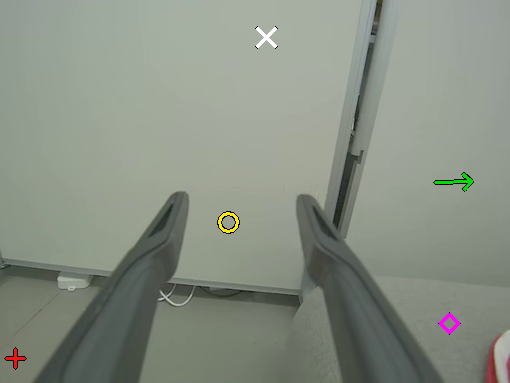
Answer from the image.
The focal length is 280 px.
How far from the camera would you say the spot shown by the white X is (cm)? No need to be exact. 59
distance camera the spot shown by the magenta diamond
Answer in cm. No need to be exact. 35
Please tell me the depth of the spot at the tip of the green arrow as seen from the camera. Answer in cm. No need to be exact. 69
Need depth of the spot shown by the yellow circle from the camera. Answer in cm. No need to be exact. 75
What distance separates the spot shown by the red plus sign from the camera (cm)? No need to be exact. 60
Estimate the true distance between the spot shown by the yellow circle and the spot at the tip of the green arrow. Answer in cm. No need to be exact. 63
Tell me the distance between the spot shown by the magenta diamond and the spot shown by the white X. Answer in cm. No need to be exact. 60
